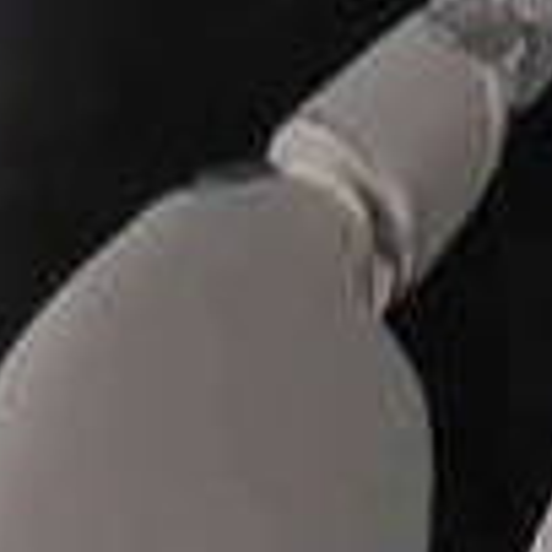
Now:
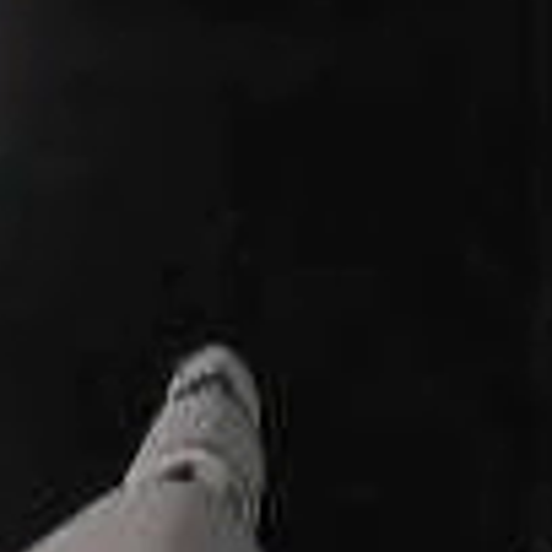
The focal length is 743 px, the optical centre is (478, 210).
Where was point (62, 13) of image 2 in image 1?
[38, 150]
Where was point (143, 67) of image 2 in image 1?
[118, 199]
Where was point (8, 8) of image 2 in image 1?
out of view
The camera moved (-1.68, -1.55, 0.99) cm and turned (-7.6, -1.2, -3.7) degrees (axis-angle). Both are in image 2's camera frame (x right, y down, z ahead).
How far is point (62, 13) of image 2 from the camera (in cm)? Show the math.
Same point in image 1: (38, 150)
Lens distortion: too large to triangulate
Depth ≈ 112.7 cm
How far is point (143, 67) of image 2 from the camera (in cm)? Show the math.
Same point in image 1: (118, 199)
Lens distortion: too large to triangulate
Depth ≈ 102.6 cm
